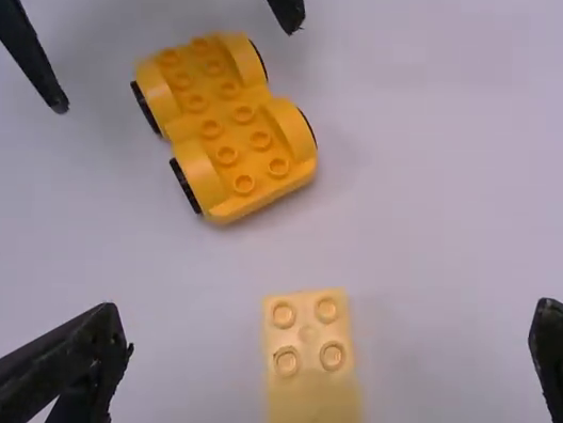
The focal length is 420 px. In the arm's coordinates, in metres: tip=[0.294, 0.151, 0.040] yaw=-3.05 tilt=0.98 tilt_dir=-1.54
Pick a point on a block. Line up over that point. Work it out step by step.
Block: at (306, 324)
Going straight down, the gripper lands at: (314, 356)
Offset right in the image ≈ -0.003 m
Offset up in the image ≈ 0.011 m
Image right, in the arm's axes = (cos(yaw), sin(yaw)) = (cos(-3.05), sin(-3.05)) = (-0.996, -0.091)
Image up, in the arm's axes = (-sin(yaw), cos(yaw)) = (0.091, -0.996)
Move = offset right · image right + offset up · image up = -0.003 · (-0.996, -0.091) + 0.011 · (0.091, -0.996) = (0.004, -0.011) m
Target = tip + move = (0.294, 0.151) + (0.004, -0.011) = (0.298, 0.140) m
Length of the move = √(0.004² + (-0.011)²) = 0.012 m
Lined up to begin with (within 0.02 m)? 0.012 < 0.02, so yes
